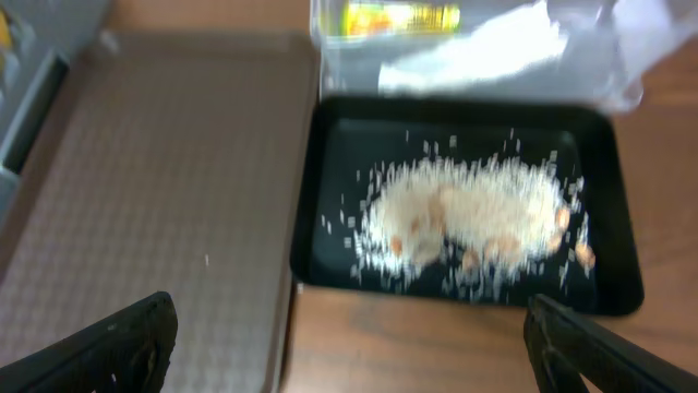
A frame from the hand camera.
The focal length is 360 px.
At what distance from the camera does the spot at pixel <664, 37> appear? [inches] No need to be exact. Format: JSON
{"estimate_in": 12}
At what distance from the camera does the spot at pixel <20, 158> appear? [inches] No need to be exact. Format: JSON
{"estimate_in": 15}
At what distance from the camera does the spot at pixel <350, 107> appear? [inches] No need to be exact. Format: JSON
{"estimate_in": 14}
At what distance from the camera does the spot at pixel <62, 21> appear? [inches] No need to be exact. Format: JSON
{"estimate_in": 16}
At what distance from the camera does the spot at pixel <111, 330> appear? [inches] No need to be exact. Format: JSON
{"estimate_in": 3}
